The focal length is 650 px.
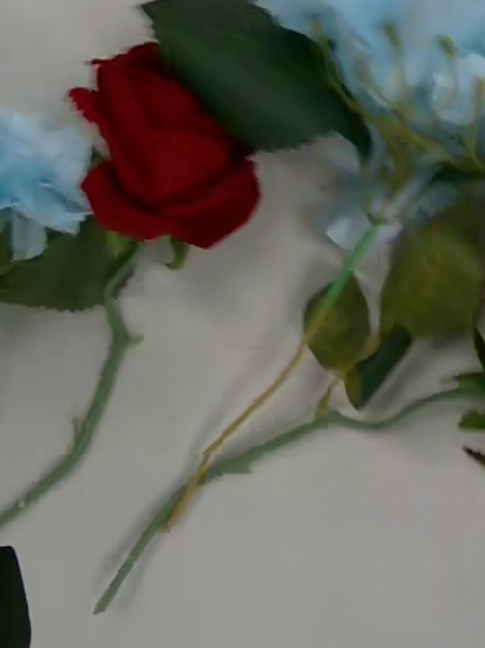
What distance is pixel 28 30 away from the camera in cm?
32.3

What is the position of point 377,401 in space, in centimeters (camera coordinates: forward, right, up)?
(30.9, 6.5, -3.6)

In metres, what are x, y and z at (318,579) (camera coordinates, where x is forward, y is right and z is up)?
(0.336, 0.039, -0.127)

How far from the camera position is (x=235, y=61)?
0.23 m

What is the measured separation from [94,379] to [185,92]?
167mm

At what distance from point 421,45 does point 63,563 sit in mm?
324

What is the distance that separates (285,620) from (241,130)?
24.9 centimetres

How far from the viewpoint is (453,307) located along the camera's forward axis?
0.28 meters

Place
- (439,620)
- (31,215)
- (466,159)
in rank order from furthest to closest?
(439,620) > (31,215) > (466,159)

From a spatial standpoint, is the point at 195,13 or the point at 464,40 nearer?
the point at 464,40

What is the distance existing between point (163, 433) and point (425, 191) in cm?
18.1

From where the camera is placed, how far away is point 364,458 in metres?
0.32

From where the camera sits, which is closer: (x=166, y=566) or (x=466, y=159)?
(x=466, y=159)

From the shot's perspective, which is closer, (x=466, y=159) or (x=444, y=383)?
(x=466, y=159)

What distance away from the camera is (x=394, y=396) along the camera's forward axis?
306 mm

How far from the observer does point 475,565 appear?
12.25 inches

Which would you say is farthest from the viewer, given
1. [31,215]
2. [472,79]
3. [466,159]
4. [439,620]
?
[439,620]

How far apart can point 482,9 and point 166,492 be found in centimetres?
27.2

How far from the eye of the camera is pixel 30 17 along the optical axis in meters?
0.32

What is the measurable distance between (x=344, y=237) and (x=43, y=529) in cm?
23.6

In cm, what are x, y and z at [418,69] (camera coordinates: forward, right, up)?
(21.1, 6.1, 8.8)

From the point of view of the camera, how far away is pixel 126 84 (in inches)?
9.76

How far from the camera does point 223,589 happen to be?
35.2cm
